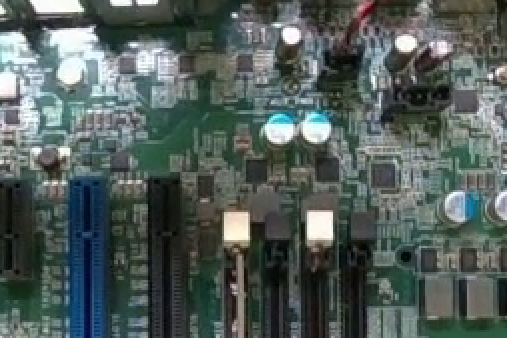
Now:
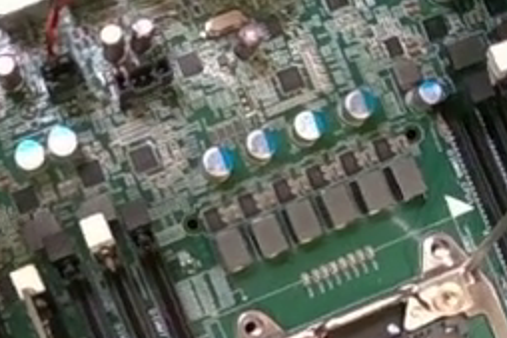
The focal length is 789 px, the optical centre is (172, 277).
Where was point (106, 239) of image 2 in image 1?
[325, 238]
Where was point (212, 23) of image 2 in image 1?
[505, 69]
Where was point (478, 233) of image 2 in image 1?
out of view
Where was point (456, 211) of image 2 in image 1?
out of view
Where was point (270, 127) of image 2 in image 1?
out of view
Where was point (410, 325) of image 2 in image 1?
out of view
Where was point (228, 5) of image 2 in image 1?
out of view
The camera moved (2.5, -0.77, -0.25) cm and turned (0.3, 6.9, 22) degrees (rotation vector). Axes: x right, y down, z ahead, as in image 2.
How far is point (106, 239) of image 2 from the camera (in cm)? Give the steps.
Same point in image 1: (325, 238)
Lens distortion: small
With the camera's turn undone = (325, 238) rotated by (-0.3, -6.9, -22) degrees = (206, 207)
Parallax in x = 206 − 106 = 100 px
Pixels from centre = 206 − 172 = 34 px
Depth = (focal length × move right − pixels from centre × move ahead) ÷ parallax = (789 × 2.5 − 34 × (-0.25)) ÷ 100 = (1972.5 − (-8.5)) ÷ 100 = 1981 ÷ 100 = 19.8 cm
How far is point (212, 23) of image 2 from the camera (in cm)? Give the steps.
Same point in image 1: (505, 69)
Lens distortion: small
With the camera's turn undone = (505, 69) rotated by (-0.3, -6.9, -22) degrees = (304, -7)
Parallax in x = 304 − 212 = 92 px
Pixels from centre = 304 − 172 = 132 px
Depth = (focal length × move right − pixels from centre × move ahead) ÷ parallax = (789 × 2.5 − 132 × (-0.25)) ÷ 92 = (1972.5 − (-33)) ÷ 92 = 2005.5 ÷ 92 = 21.8 cm
